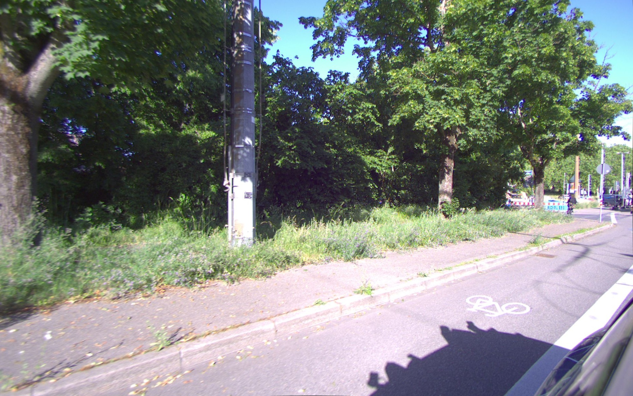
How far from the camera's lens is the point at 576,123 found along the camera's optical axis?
51.1 ft

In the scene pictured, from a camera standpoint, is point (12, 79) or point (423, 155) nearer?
point (12, 79)

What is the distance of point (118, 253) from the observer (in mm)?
5791

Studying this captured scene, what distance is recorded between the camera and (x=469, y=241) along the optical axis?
9569mm

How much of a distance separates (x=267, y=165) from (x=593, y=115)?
16.9m

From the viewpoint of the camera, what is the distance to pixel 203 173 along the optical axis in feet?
37.3

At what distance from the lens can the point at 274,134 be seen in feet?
35.3

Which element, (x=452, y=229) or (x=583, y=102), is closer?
(x=452, y=229)

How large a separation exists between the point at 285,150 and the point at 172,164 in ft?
13.5

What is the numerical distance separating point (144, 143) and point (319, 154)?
6.38m

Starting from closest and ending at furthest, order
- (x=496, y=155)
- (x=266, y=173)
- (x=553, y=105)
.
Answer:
(x=266, y=173), (x=553, y=105), (x=496, y=155)

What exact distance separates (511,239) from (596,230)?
7255 millimetres

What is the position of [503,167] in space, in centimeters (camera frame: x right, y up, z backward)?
(1504, 203, -2579)

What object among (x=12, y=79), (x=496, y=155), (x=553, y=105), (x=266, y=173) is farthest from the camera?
(x=496, y=155)

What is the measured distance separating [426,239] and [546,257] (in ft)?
9.17

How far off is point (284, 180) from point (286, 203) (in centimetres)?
93

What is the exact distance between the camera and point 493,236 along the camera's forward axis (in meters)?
10.4

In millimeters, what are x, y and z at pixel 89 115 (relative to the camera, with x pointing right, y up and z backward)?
(-6811, 2299, -9987)

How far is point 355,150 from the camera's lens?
16.7 m

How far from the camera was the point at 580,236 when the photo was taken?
12.2m

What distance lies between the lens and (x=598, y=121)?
17491mm

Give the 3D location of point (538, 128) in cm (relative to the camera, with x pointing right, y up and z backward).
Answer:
(1382, 389, -2004)
